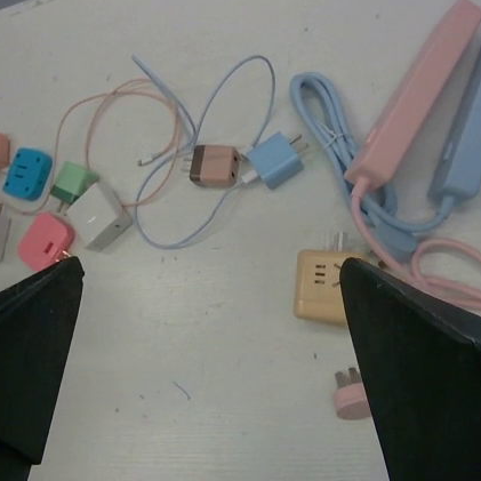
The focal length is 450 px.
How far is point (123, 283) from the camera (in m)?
0.493
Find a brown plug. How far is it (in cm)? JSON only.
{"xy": [211, 163], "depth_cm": 46.4}
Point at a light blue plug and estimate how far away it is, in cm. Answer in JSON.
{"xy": [274, 161], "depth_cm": 44.0}
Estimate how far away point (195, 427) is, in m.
0.424
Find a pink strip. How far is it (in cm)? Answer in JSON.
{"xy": [417, 87], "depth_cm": 37.3}
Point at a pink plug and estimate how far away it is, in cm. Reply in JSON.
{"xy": [351, 392], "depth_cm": 36.0}
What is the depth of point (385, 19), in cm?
46.7
